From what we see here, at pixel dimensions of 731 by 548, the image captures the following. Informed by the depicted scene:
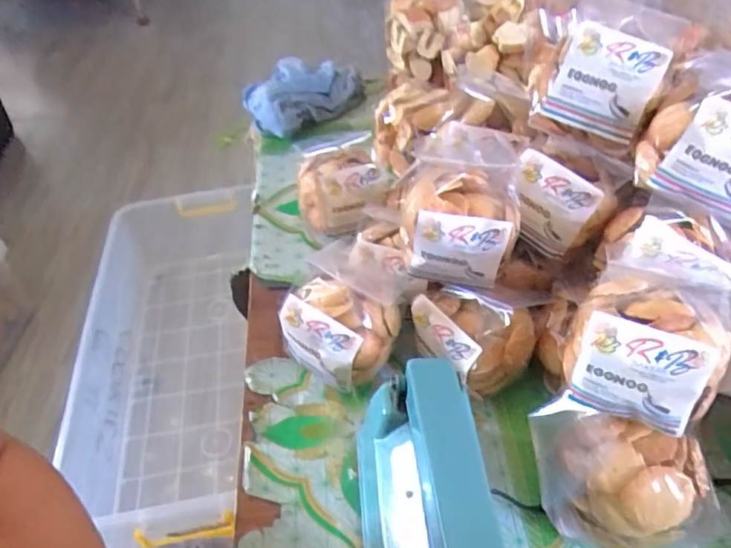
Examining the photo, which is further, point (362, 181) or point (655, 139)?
point (362, 181)

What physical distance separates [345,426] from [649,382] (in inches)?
9.19

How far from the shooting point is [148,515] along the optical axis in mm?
887

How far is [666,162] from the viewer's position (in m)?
0.416

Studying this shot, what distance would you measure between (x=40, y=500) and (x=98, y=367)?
0.849m

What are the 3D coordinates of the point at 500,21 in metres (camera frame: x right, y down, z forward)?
(0.160, -0.299, 0.694)

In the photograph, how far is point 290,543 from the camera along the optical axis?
1.345 feet

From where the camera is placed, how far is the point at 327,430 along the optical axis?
476 mm

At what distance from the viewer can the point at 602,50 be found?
0.432m

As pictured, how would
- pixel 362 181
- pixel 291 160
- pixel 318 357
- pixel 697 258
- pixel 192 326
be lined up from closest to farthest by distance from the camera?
pixel 697 258
pixel 318 357
pixel 362 181
pixel 291 160
pixel 192 326

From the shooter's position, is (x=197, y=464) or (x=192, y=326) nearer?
(x=197, y=464)

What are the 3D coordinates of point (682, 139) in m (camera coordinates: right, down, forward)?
(0.217, -0.092, 0.402)

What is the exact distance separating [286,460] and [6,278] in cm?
130.2

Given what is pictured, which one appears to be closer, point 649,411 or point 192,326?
point 649,411

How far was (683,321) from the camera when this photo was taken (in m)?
0.359

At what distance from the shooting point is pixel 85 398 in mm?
1088

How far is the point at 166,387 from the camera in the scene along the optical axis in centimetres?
128.2

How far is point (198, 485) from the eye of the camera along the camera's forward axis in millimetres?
1097

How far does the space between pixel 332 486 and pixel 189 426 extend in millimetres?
840

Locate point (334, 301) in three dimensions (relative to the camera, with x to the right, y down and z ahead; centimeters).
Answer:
(-2.5, 2.3, 47.4)

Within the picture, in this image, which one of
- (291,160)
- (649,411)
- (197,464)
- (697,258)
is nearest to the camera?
(649,411)

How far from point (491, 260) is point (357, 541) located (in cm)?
22.9

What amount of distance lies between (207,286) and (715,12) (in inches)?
48.66
